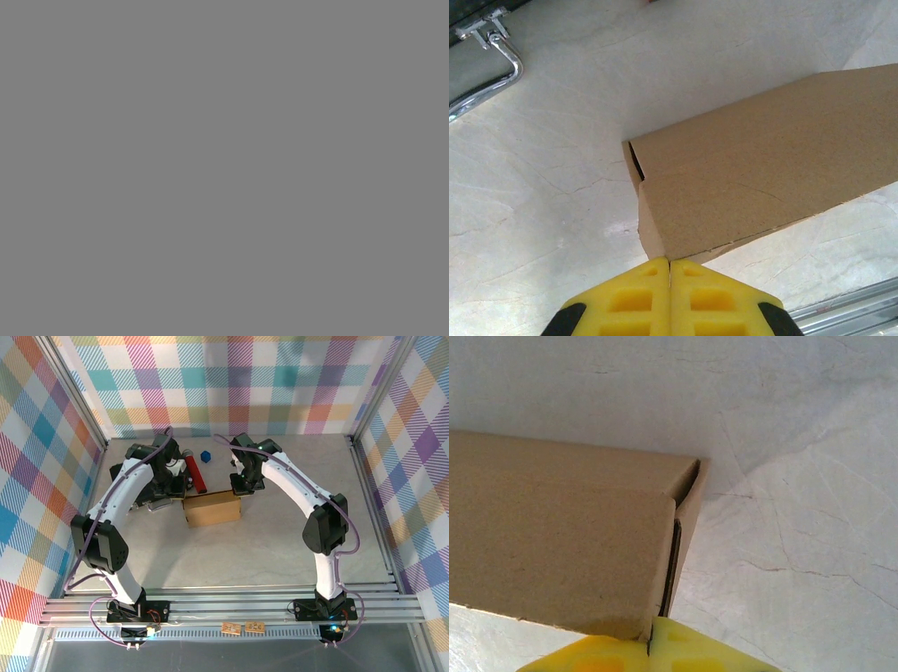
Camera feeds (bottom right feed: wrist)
left or right the box at (512, 521): left
TCP vertical move in camera frame for the box at (512, 521): up
